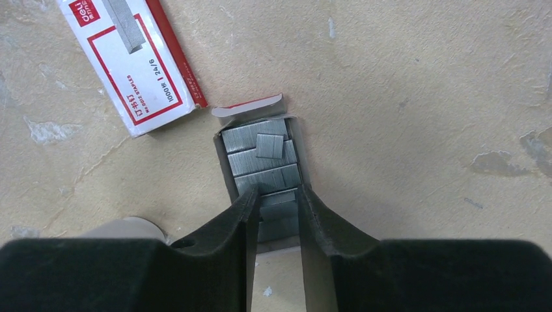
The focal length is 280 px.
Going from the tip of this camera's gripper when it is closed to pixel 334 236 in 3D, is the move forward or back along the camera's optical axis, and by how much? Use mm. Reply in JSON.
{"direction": "back", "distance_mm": 71}

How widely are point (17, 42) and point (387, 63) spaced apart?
0.611ft

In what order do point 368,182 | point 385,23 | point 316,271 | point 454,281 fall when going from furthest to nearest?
1. point 368,182
2. point 385,23
3. point 316,271
4. point 454,281

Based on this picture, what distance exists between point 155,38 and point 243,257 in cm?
10.2

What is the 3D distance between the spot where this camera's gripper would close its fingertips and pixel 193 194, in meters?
0.050

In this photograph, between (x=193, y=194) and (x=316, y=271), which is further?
(x=193, y=194)

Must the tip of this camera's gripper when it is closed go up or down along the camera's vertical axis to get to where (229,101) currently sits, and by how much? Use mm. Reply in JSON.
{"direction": "up", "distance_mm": 46}

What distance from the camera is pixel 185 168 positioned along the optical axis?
0.157 m

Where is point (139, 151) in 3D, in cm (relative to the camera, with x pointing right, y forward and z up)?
(-7.8, 15.5, 0.5)

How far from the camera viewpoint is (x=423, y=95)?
14.6cm

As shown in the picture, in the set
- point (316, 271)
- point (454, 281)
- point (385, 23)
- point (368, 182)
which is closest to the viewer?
point (454, 281)

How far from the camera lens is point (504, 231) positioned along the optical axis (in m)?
0.165

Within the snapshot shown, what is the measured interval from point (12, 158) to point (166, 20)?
119 mm

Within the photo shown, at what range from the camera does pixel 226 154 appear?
0.475 ft

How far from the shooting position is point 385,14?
0.136m

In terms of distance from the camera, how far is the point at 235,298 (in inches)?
2.94

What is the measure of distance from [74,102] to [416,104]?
18.0 cm

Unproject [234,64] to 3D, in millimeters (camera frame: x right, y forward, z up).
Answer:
(-24, 143, 49)

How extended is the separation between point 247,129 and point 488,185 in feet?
0.453

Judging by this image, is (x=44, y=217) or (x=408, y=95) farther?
(x=44, y=217)

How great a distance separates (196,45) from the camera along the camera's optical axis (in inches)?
5.53

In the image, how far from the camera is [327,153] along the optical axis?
154 millimetres

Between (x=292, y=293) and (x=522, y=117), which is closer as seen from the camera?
(x=522, y=117)

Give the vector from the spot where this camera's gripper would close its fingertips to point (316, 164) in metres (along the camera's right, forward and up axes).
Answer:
(0.021, 0.006, 0.013)

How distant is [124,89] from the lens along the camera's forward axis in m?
0.131

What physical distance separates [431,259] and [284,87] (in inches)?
4.87

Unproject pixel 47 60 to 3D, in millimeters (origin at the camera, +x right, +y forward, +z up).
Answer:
(-119, 143, 52)
